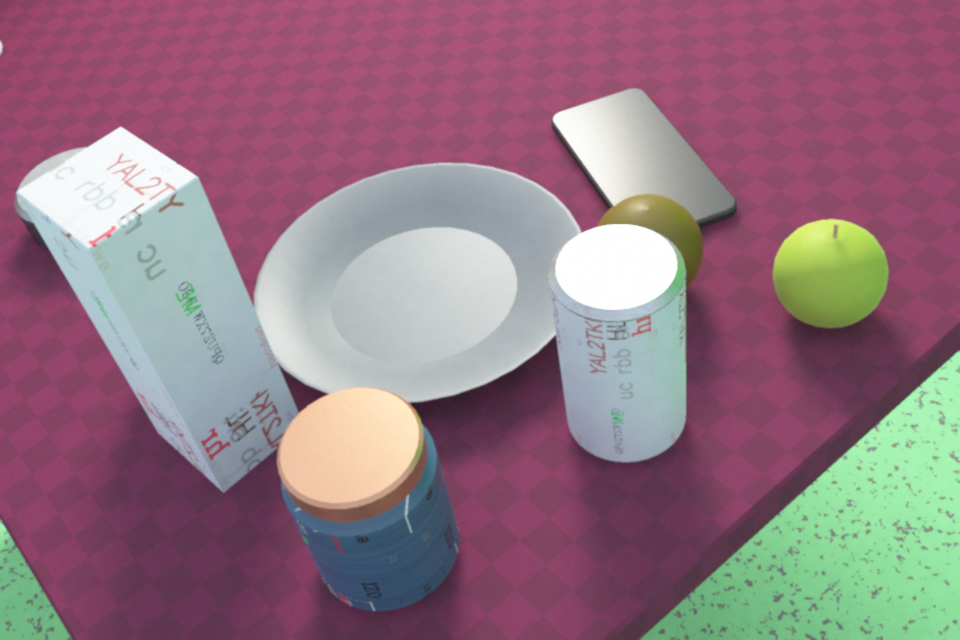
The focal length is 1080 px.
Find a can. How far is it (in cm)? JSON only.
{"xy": [621, 340], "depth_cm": 51.2}
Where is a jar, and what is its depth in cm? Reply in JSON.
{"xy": [369, 498], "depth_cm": 48.0}
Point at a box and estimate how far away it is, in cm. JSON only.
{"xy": [166, 301], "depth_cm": 52.0}
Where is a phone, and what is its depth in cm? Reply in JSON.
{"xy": [640, 156], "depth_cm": 75.2}
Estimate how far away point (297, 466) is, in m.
0.50
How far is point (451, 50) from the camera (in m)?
0.89
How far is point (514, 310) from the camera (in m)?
0.67
